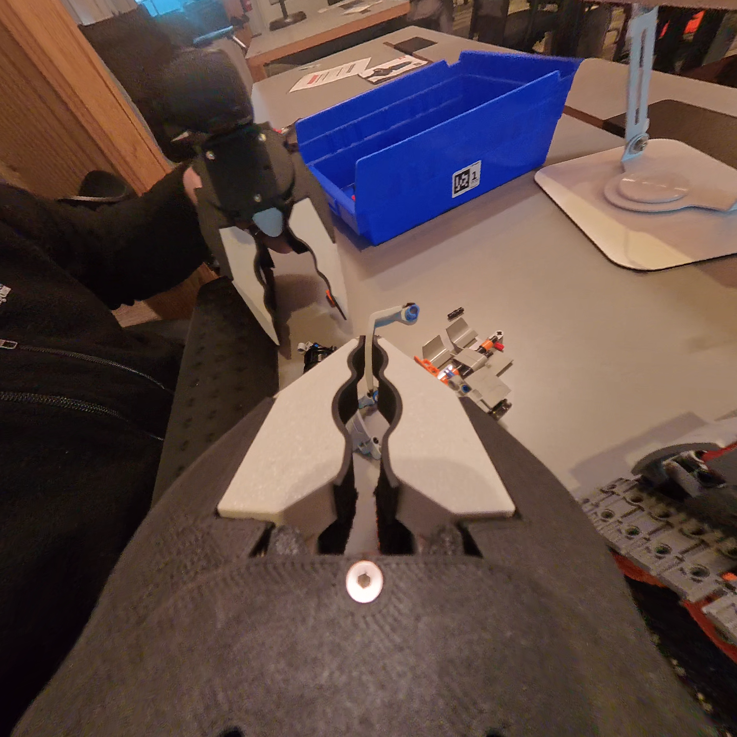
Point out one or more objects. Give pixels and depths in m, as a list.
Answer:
- white sticker (466,179): 0.380 m
- blue bin (403,159): 0.323 m

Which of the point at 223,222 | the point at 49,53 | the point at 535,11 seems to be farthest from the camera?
the point at 535,11

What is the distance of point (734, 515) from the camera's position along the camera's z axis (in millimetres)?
119

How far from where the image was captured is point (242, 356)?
29.7 centimetres

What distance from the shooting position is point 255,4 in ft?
13.39

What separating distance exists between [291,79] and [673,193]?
1.50 meters

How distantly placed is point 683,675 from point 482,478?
0.567 feet

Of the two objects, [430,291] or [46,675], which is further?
[430,291]

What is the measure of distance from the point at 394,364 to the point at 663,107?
64.2cm

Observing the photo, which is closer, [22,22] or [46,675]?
[46,675]

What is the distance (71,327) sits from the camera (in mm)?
260

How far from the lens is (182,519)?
0.202ft

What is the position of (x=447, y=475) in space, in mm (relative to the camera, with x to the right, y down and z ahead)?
(18, 25, 71)

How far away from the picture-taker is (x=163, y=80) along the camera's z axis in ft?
0.51

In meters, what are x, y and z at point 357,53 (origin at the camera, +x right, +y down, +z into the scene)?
(-0.043, -1.298, 1.273)

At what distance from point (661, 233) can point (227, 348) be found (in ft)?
1.43

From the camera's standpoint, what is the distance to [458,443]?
79 millimetres

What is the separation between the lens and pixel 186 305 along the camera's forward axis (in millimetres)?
727
